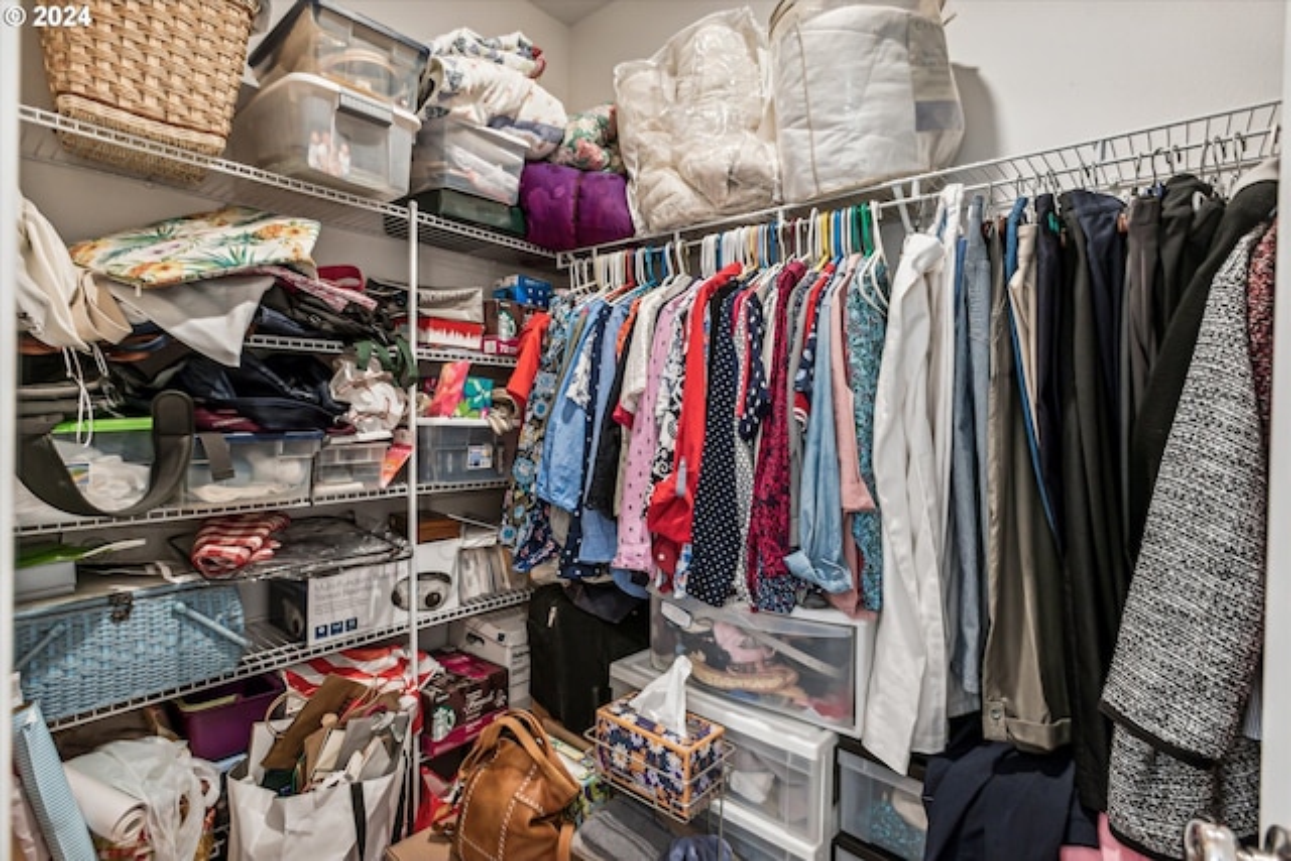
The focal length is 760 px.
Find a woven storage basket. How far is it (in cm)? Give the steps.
Location: (128, 646)
Edges: (17, 668), (243, 622)
Size in pixels = sqrt((243 - 17)^2 + (668 - 622)^2) = 231 px
Actual size ≈ 40.4 cm
Distance = focal length * actual size / size in pixels = 760 * 40.4 / 231 = 132.9 cm
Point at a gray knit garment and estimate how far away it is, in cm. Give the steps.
Location: (1201, 549)
Edges: (1172, 755), (1249, 234)
Size in pixels = sqrt((1249 - 1172)^2 + (755 - 234)^2) = 527 px
Actual size ≈ 63.1 cm
Distance = focal length * actual size / size in pixels = 760 * 63.1 / 527 = 91.0 cm
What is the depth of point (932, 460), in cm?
133.5
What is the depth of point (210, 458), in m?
1.37
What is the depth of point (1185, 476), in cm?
93.3
